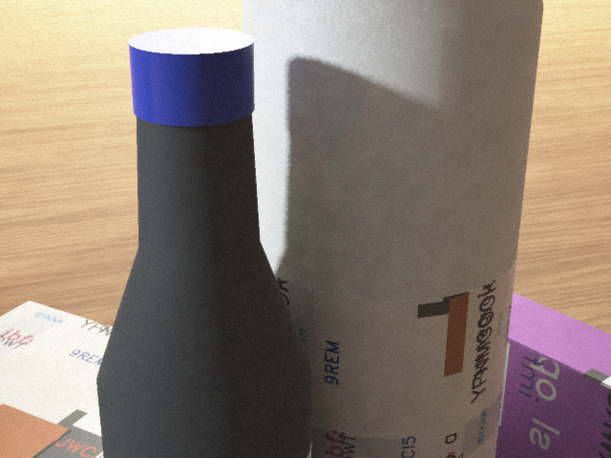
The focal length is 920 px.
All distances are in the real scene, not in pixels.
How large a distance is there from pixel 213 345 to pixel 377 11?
0.307 ft

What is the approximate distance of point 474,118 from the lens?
245 mm

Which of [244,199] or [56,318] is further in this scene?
[56,318]

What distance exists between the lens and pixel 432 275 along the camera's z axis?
0.852 ft

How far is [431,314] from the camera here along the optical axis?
0.27m

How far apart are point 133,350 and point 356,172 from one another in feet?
0.25

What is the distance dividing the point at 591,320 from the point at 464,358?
12.73 inches

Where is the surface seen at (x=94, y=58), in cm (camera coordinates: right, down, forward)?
(-28.1, -22.6, 122.0)

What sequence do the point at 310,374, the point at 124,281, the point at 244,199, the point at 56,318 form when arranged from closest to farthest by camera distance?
the point at 244,199 → the point at 310,374 → the point at 56,318 → the point at 124,281

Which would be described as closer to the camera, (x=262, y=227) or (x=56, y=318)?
(x=262, y=227)

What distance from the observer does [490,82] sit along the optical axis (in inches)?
9.58

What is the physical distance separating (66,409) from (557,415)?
0.24m

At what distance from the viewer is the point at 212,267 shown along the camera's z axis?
22.8 centimetres

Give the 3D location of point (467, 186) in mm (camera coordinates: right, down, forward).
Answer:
(44, -12, 252)

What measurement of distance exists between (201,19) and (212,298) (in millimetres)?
1309

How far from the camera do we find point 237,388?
23.2 cm

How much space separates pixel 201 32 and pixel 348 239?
69mm

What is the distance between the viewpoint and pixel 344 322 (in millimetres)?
266

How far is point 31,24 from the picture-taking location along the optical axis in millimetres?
1433

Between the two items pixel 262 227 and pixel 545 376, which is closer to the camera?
pixel 262 227

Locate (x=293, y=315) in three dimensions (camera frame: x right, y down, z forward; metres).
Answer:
(-0.004, 0.026, 0.275)

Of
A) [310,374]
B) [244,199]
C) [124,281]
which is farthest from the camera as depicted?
[124,281]

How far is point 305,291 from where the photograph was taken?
0.27 metres
